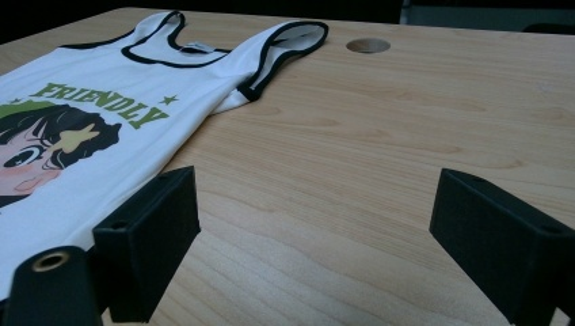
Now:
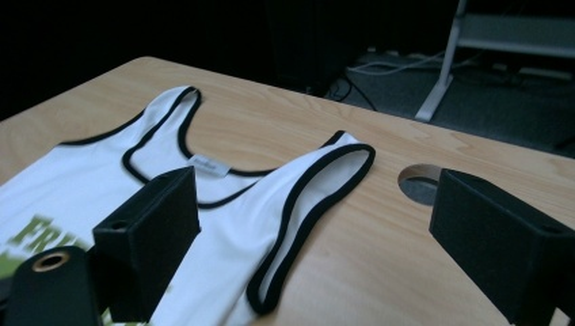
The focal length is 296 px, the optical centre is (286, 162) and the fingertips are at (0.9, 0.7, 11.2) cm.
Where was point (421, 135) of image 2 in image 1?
[362, 27]
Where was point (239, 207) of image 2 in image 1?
[226, 60]
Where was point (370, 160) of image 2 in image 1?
[325, 35]
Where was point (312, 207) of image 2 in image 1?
[281, 53]
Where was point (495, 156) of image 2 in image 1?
[416, 31]
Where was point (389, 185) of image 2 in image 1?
[340, 48]
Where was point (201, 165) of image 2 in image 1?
[192, 45]
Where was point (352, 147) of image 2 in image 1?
[310, 21]
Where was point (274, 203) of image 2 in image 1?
[253, 53]
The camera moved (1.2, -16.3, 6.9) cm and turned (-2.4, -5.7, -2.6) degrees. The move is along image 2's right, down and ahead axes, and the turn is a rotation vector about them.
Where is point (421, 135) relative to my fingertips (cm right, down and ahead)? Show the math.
In image 1: (362, 27)
Lens distortion: small
Without the rotation = (362, 27) rotated by (2.4, 5.7, 2.6) degrees = (403, 11)
Shift in y = 11 - 135 = -124 px
Pixels from centre = 11 - 162 = -151 px
Depth = (focal length * move down - pixels from centre * move ahead) / shift = (296 * (-16.3) - (-151) * 6.9) / (-124) = (-4824.8 - (-1041.9)) / (-124) = -3782.9 / (-124) = 30.5 cm
Right of the camera = (x - centre x) * depth / focal length = (421 - 286) * 30.5 / 296 = 13.9 cm
Down from the camera = (y - centre y) * depth / focal length = (135 - 162) * 30.5 / 296 = -2.8 cm
Offset = (right, down, depth) - fingertips = (13.9, -2.8, 30.5) - (0.9, 0.7, 11.2) = (13.0, -3.5, 19.3) cm
Between the fingers? no
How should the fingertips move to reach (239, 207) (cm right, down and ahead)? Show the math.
In image 1: (226, 60)
Lens distortion: small
Without the rotation = (226, 60) rotated by (2.4, 5.7, 2.6) degrees = (260, 46)
Shift in y = 46 - 207 = -161 px
Pixels from centre = 46 - 162 = -116 px
Depth = (focal length * move down - pixels from centre * move ahead) / shift = (296 * (-16.3) - (-116) * 6.9) / (-161) = (-4824.8 - (-800.4)) / (-161) = -4024.4 / (-161) = 25.0 cm
Right of the camera = (x - centre x) * depth / focal length = (239 - 286) * 25.0 / 296 = -4.0 cm
Down from the camera = (y - centre y) * depth / focal length = (207 - 162) * 25.0 / 296 = 3.8 cm
Offset = (right, down, depth) - fingertips = (-4.0, 3.8, 25.0) - (0.9, 0.7, 11.2) = (-4.9, 3.1, 13.8) cm
Between the fingers? no
